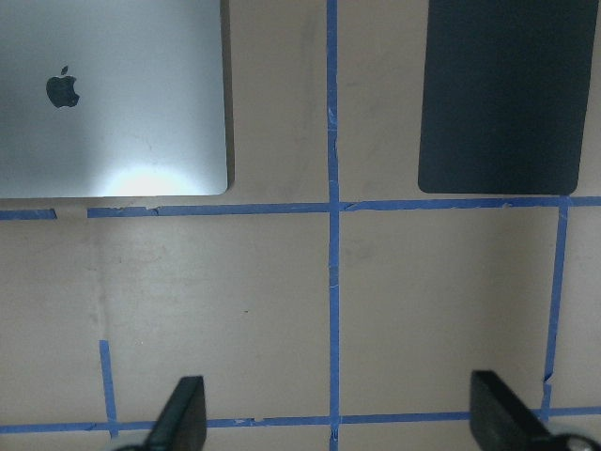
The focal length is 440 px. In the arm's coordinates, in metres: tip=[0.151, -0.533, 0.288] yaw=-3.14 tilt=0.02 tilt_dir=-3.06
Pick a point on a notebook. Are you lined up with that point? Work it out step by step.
Notebook: at (114, 94)
Where the gripper would land: (309, 250)
Offset right in the picture ≈ -0.185 m
Offset up in the picture ≈ 0.157 m
Picture right, in the arm's axes = (cos(yaw), sin(yaw)) = (cos(-3.14), sin(-3.14)) = (-1.000, -0.002)
Picture up, in the arm's axes = (-sin(yaw), cos(yaw)) = (0.002, -1.000)
Move = offset right * picture right + offset up * picture up = -0.185 * (-1.000, -0.002) + 0.157 * (0.002, -1.000) = (0.185, -0.157) m
Goal = tip + move = (0.151, -0.533) + (0.185, -0.157) = (0.336, -0.690) m
Length of the move = sqrt(0.185^2 + (-0.157)^2) = 0.243 m
Lined up (within 0.02 m)? 0.243 >= 0.02, so no
